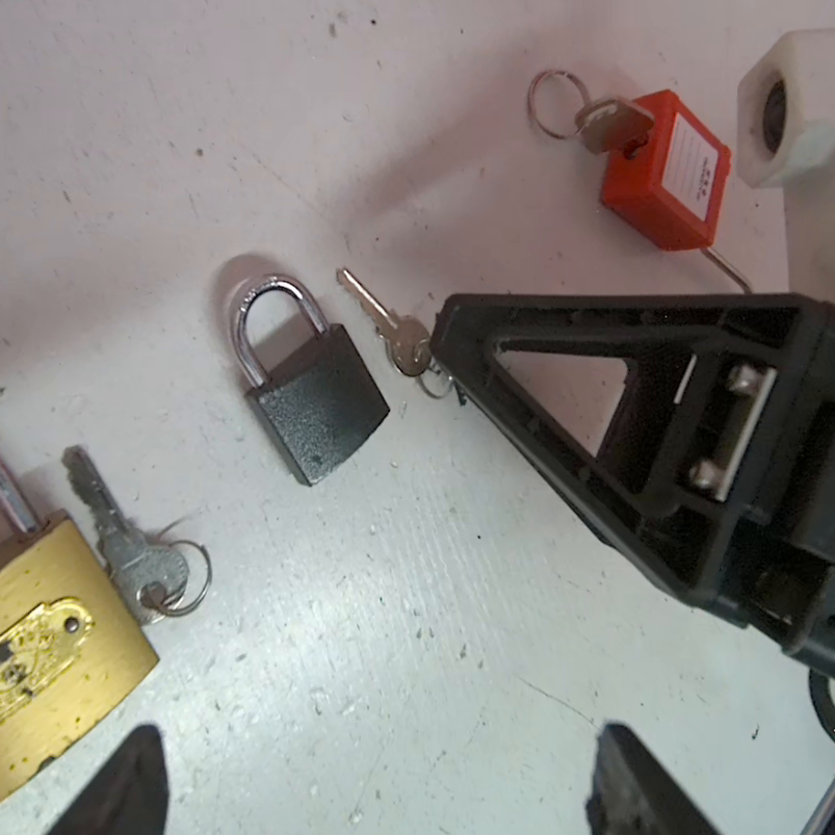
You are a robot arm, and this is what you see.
Prompt: If I put my fingers on the right side of the red padlock at 666,173, from the camera's view, are they between the red padlock at 666,173 and the small black padlock at 319,403?
Response: no

Prompt: Listing them right to left as the camera sees them, which should I name first, the silver key at 120,544 or the small black padlock at 319,403?
Response: the small black padlock

Prompt: Scanning the picture right to left like Arabic text, which would you reach first, the small key at 385,323 or the red padlock at 666,173?
Response: the red padlock

Prompt: Which half of a mirrored copy of this photo contains the silver key at 120,544, left or right?
Response: right

Prompt: Ranked by vertical place in the image, with rank 1 nearest the top edge, which of the red padlock at 666,173 or the small black padlock at 319,403 has the higher-numbered rank?
Response: the small black padlock

